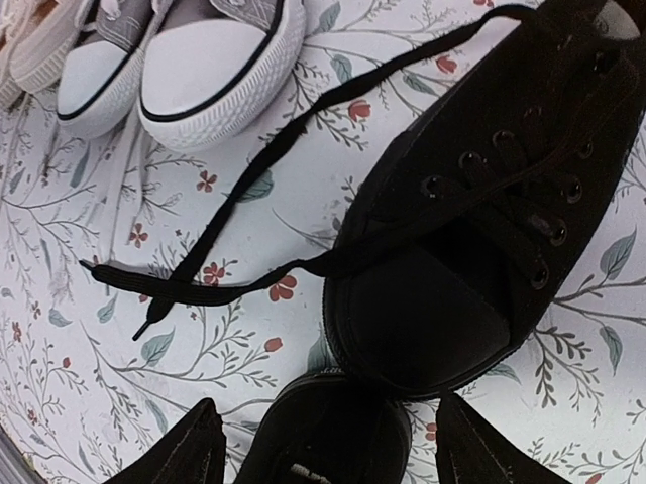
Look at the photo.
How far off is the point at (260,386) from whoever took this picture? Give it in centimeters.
It's roughly 15.8 cm from the lens.
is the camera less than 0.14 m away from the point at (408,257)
yes
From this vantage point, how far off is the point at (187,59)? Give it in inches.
It's about 5.3 in away.
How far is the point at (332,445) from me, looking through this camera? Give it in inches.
3.8 in or so.
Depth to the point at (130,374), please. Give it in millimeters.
Depth: 175 mm.
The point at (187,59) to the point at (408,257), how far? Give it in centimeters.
That's roughly 12.8 cm.
